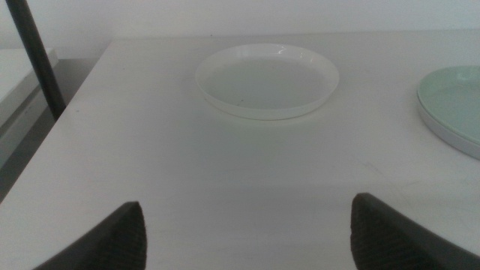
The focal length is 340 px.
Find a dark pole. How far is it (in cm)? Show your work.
Position in the image: (34, 55)
Opposite edges: (30, 60), (46, 54)
Size in pixels = √((46 - 30)² + (60 - 54)²) = 17 px
True size ≈ 1.9 cm
Depth = focal length · true size / size in pixels = 340 · 1.9 / 17 = 38.0 cm
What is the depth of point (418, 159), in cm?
33.0
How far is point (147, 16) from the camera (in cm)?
57.8
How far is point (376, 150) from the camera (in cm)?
34.3
